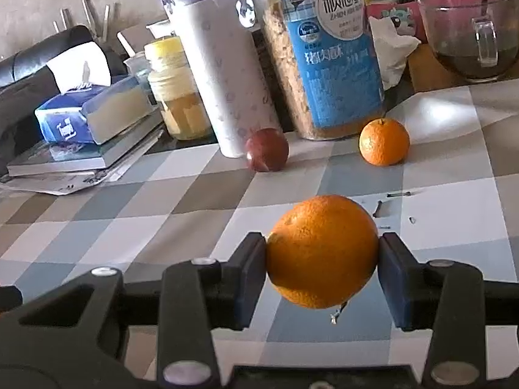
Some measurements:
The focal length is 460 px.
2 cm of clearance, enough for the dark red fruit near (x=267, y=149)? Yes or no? No.
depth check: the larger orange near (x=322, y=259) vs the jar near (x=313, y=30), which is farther The jar.
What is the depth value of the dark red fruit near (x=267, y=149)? Approximately 36.9 cm.
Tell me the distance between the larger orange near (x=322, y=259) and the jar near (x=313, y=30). Approximately 25.7 cm.
